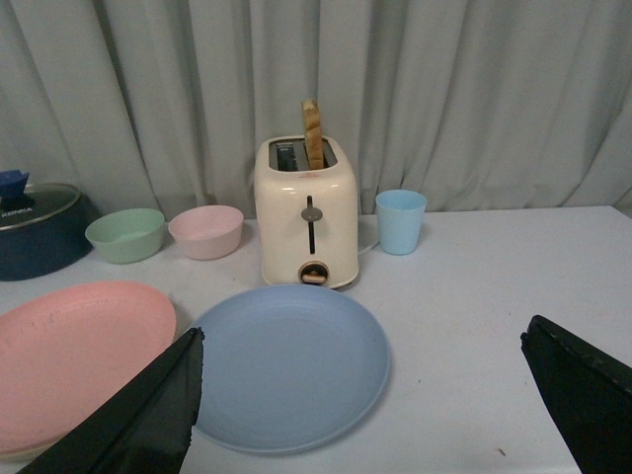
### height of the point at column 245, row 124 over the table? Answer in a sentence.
Measured up from the table, the point at column 245, row 124 is at 0.184 m.

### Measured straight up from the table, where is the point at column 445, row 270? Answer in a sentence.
Measured up from the table, the point at column 445, row 270 is at 0.000 m.

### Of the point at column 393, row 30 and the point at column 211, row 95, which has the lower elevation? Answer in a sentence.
The one that's lower is the point at column 211, row 95.

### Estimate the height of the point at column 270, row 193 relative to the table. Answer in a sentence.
Measured up from the table, the point at column 270, row 193 is at 0.149 m.

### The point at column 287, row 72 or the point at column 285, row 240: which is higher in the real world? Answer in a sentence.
Of the point at column 287, row 72 and the point at column 285, row 240, the point at column 287, row 72 is higher.

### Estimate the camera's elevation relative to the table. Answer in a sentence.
The lens's height over the table is 0.337 m.

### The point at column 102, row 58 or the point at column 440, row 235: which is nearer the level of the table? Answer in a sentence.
Of the point at column 102, row 58 and the point at column 440, row 235, the point at column 440, row 235 is lower.

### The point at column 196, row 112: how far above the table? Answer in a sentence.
The point at column 196, row 112 is 0.204 m above the table.

